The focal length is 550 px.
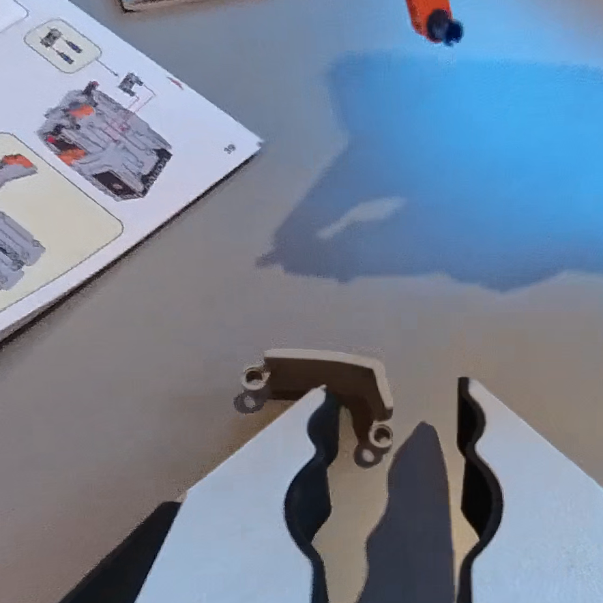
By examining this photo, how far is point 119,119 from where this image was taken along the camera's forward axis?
0.769 feet

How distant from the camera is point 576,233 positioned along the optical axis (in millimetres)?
206

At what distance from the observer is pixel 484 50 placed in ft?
0.846

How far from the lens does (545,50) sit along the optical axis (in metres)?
0.259

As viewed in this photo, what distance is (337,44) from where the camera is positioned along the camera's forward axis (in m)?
0.259

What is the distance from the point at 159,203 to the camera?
0.214 metres

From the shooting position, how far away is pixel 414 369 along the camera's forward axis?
0.178 meters

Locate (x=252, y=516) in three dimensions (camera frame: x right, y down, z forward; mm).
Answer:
(-8, 36, 88)

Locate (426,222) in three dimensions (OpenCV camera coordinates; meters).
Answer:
(0.048, -0.027, 0.210)

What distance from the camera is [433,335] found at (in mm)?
185

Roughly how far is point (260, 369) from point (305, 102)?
123 millimetres

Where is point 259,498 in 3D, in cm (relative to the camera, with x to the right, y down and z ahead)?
(-0.7, 3.4, 9.2)

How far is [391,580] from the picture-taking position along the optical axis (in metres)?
0.141
